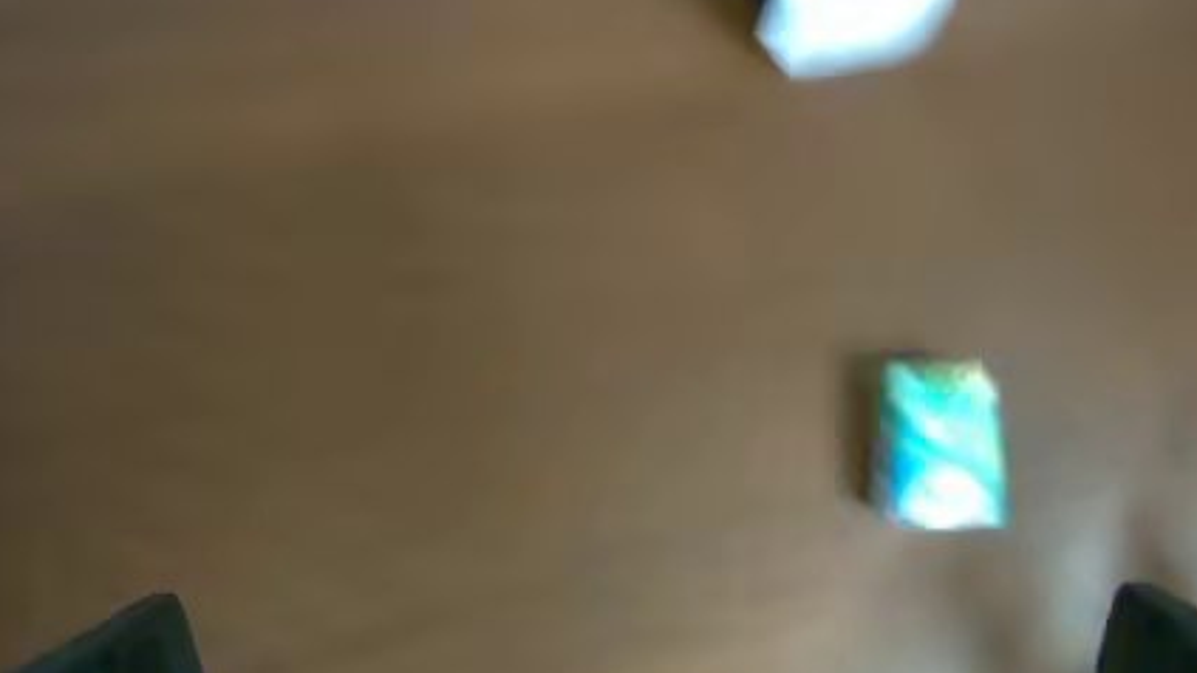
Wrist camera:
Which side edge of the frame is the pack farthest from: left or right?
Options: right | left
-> left
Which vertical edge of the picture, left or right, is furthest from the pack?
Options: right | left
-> left
